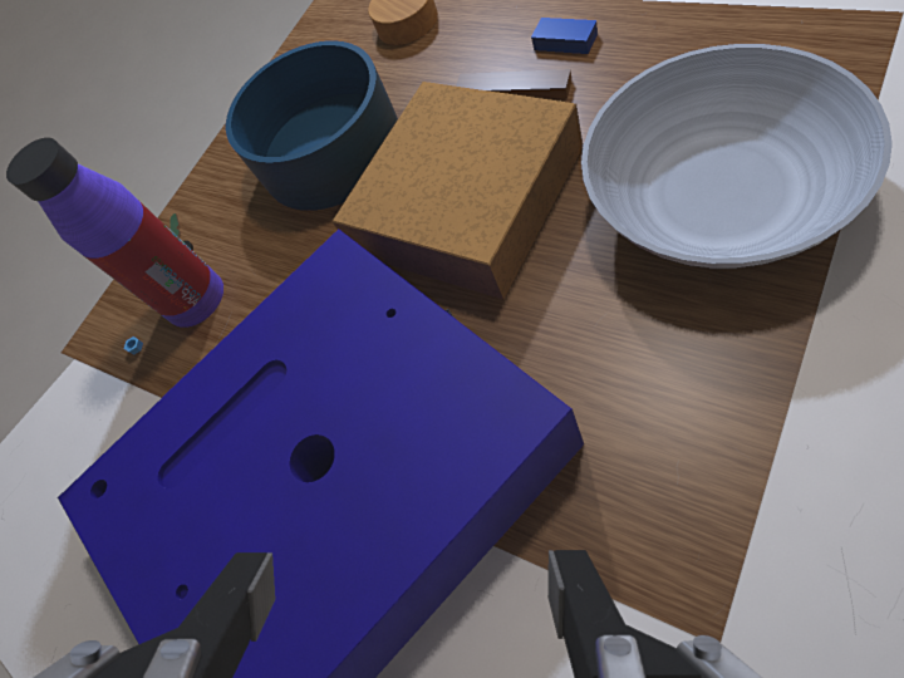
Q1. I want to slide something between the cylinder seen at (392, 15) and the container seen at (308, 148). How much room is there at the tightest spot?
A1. approximately 5.3 centimeters

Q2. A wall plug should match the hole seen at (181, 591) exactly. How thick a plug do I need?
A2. approximately 0.6 centimeters

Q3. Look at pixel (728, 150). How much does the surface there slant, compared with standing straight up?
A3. approximately 89°

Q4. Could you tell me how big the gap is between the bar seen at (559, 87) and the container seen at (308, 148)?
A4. approximately 4.2 centimeters

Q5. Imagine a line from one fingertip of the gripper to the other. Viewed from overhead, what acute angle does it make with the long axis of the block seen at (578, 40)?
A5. approximately 26°

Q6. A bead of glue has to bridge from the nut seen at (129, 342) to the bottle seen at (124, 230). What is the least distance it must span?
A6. approximately 2.2 centimeters

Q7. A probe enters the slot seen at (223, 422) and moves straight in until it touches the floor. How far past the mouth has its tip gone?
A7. approximately 0.4 centimeters

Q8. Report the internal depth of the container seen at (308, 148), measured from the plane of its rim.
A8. approximately 4.2 centimeters

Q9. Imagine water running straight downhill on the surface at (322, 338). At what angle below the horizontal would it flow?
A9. approximately 0°

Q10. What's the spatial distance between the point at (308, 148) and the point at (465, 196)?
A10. approximately 15.9 centimeters

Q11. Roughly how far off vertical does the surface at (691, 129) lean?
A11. approximately 58°

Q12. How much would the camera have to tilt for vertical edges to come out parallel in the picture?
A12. approximately 57°

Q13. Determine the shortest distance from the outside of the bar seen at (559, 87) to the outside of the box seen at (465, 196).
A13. approximately 2.0 centimeters

